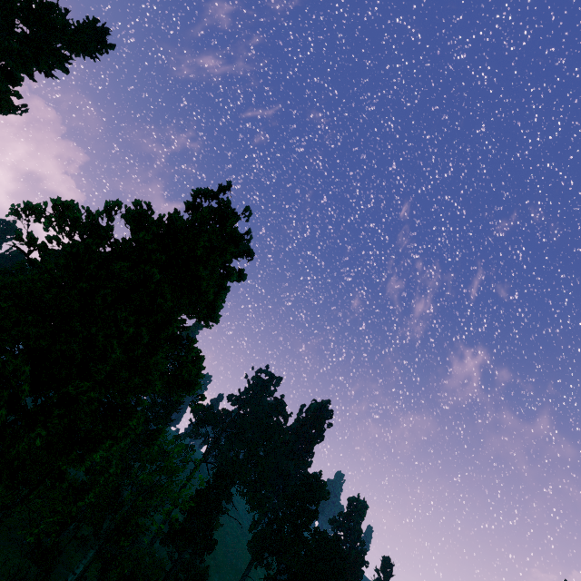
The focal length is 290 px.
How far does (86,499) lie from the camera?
1402 centimetres

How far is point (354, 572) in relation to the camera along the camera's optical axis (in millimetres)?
74875

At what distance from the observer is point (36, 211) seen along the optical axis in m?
9.28

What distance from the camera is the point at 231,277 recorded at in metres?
16.9

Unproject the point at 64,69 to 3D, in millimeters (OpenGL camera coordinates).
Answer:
(-43002, 42137, -55375)

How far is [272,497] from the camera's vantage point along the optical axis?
71188 millimetres

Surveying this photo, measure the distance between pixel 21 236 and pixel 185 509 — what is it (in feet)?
150

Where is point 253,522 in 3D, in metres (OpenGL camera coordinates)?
(-8.46, -53.40, -66.88)

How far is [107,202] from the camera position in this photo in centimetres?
1271

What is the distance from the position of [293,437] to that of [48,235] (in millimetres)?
78693

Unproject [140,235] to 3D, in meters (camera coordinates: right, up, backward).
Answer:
(-6.31, 2.31, -12.20)

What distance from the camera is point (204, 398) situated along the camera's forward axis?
21.0m

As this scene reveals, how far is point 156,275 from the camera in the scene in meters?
12.5

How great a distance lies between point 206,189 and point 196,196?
157 centimetres

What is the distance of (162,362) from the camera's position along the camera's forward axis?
557 inches

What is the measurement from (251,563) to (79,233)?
84946 millimetres

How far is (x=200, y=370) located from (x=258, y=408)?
200 ft
